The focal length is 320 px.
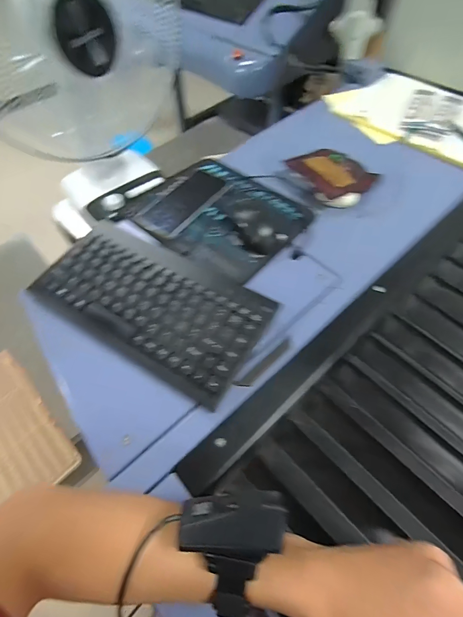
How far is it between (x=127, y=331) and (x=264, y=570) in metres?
0.261

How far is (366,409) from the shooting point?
363mm

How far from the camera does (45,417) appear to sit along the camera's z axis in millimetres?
623

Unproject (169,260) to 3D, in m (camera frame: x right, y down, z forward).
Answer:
(-0.082, -0.063, 0.425)

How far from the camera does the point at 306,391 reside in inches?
14.01

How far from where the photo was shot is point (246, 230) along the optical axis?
18.56 inches

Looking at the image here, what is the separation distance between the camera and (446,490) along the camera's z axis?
32.2 cm

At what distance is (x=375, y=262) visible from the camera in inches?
17.68

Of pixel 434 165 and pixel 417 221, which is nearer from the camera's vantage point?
pixel 417 221

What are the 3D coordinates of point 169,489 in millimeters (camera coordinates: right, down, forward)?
(-58, 170, 303)

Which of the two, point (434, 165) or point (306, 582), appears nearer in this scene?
point (306, 582)

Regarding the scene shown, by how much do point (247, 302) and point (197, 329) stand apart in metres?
0.070

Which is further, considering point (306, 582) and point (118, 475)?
point (118, 475)

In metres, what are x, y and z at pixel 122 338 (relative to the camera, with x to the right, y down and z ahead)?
(-0.126, 0.035, 0.373)

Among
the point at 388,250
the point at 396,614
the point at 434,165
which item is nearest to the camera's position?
the point at 396,614

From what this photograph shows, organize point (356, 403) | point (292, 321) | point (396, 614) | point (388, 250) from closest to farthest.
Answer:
point (396, 614), point (356, 403), point (292, 321), point (388, 250)

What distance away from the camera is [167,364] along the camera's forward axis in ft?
1.144

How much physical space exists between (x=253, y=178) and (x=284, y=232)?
140mm

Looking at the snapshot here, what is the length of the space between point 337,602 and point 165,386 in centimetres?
22.2

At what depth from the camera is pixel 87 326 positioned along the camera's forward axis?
0.384m

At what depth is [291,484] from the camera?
31.9cm

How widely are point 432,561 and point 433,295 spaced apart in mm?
329

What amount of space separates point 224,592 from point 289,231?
409mm
